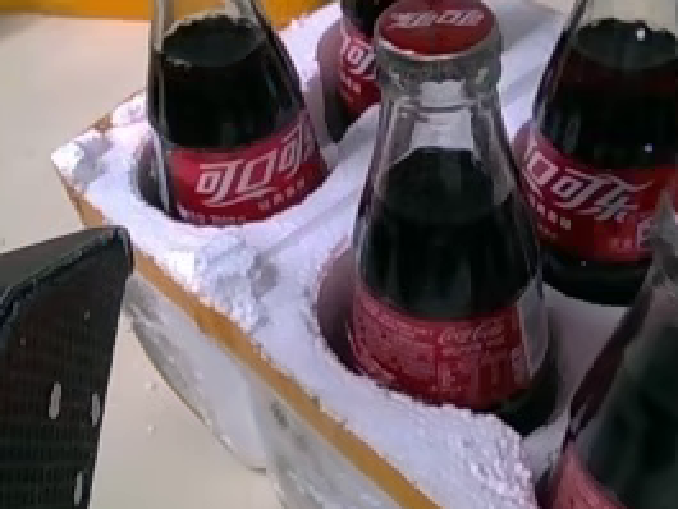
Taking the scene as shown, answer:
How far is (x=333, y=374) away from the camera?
0.842 ft

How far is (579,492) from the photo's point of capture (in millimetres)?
220

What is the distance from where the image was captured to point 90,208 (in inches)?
12.15

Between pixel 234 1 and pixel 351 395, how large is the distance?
0.11 m

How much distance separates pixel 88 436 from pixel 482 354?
0.17m

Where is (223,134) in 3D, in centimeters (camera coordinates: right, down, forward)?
(-3.3, -3.5, 29.2)

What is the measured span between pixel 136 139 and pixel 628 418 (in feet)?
0.61

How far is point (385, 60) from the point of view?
0.716 feet

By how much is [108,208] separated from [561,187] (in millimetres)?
133

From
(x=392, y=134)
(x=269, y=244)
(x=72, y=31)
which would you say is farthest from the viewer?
(x=72, y=31)

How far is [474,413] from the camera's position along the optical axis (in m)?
0.27

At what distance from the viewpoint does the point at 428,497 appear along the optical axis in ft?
0.75

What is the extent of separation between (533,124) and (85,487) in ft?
0.76

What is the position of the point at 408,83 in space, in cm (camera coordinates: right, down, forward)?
(1.5, -3.7, 21.7)

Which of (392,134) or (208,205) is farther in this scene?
(208,205)

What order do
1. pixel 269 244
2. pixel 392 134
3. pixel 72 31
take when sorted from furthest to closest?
pixel 72 31 > pixel 269 244 > pixel 392 134

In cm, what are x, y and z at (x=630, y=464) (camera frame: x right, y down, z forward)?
(5.9, 4.2, 20.5)

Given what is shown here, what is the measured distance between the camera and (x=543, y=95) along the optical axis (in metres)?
0.29

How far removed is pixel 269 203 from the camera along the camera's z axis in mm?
308

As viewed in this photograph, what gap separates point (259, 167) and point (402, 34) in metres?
0.09

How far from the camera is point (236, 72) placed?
286 mm

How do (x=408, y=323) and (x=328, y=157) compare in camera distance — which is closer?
(x=408, y=323)

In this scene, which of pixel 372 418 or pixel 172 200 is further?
pixel 172 200
